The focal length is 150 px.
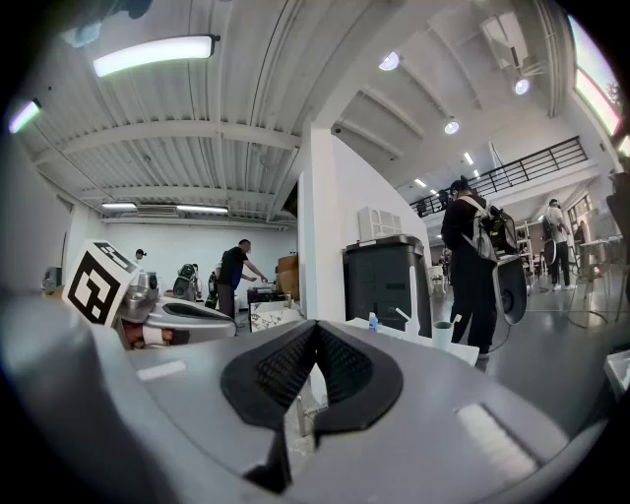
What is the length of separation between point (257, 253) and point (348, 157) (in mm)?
3286

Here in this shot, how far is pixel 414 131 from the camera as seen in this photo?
4.036 m

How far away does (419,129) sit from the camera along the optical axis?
394.6cm

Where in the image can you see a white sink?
[458, 349]

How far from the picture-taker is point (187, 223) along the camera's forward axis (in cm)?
330.6

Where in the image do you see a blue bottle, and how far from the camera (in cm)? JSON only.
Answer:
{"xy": [373, 320], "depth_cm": 70.6}

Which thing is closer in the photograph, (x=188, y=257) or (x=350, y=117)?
(x=188, y=257)

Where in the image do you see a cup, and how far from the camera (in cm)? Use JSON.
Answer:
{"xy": [442, 332], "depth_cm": 38.1}

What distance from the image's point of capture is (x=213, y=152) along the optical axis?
177.0cm

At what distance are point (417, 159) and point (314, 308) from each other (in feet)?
21.818

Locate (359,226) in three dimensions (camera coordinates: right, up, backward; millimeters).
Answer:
(729, 383, -2534)

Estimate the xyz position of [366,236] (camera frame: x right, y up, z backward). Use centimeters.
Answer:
(81.3, 20.2, -241.8)

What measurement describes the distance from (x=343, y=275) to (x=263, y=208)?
3325 mm

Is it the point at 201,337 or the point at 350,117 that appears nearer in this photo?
the point at 201,337

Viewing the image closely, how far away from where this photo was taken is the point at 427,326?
84.8 cm

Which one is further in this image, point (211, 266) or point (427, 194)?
point (427, 194)

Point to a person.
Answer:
(474, 261)

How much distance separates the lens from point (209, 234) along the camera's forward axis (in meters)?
3.566

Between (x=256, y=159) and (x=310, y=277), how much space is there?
2146 millimetres

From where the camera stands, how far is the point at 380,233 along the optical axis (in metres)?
2.407

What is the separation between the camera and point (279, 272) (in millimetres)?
2127
